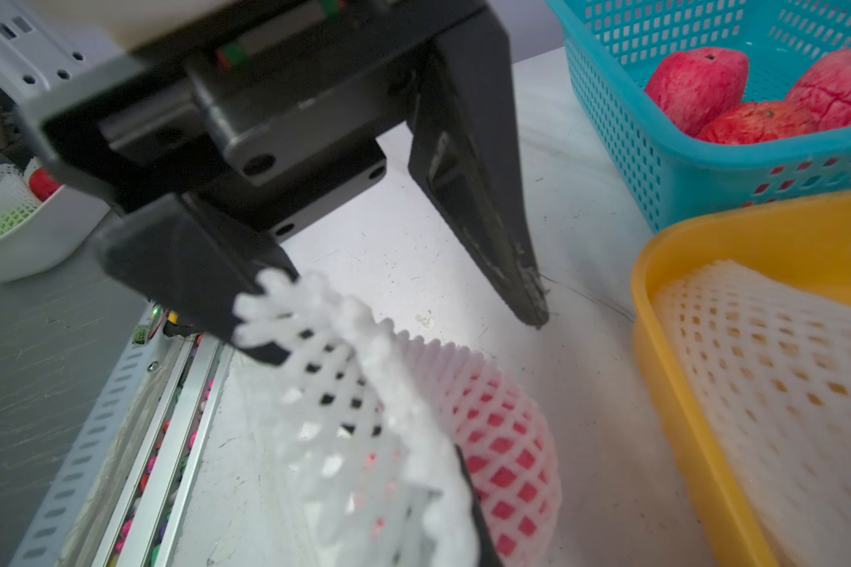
**From the wrist cam's point of view, where is the teal basket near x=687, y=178 relative to the gripper's aim, horizontally and vertically? Report lengths in millimetres. No need to be exact. Just the number. Count right and down as positive.**
[136, -55]

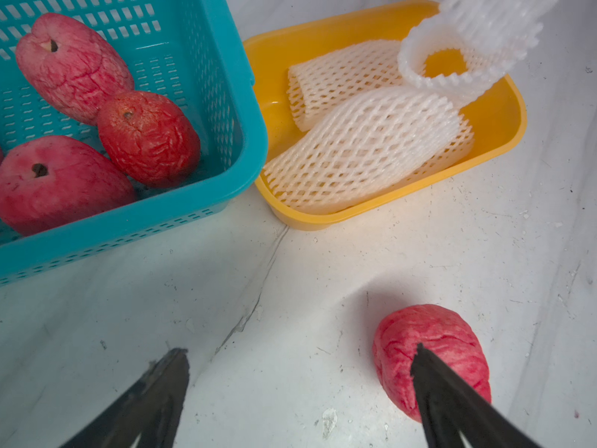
**From the wrist cam's point of view, where is the red apple near x=147, y=134 relative to the gripper's aim, horizontally and vertically? Report lengths in millimetres. No need to be exact. Just the number. Positive means right and down.**
[-112, -58]

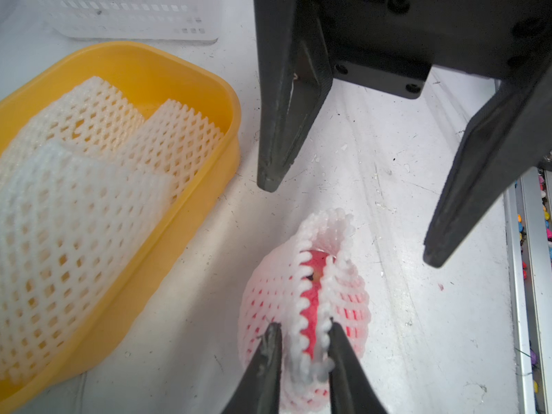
**From the wrist cam's point of view, where is the yellow tray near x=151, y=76 relative to the gripper's aim, horizontally and vertically? Report lengths in millimetres. No need to be exact. Just the number. Positive means right and down.**
[-152, -89]

